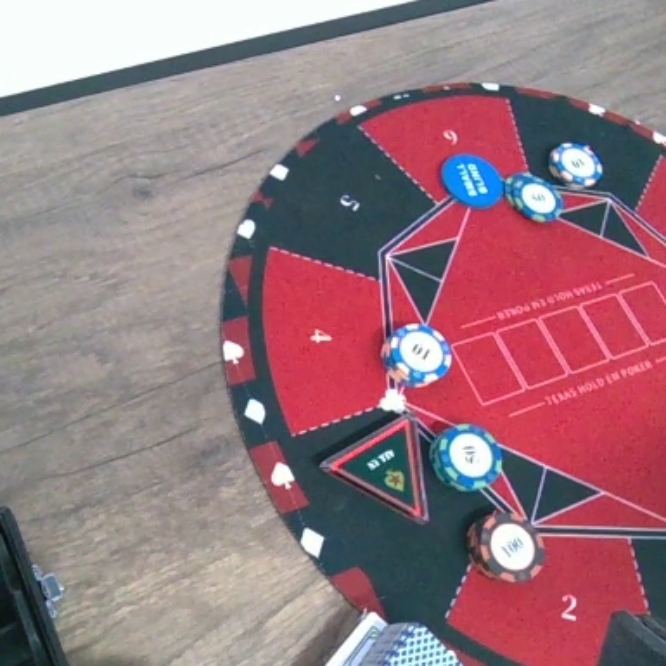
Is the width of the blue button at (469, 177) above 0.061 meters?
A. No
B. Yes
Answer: A
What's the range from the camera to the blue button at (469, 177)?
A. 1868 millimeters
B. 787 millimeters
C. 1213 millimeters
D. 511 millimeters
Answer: D
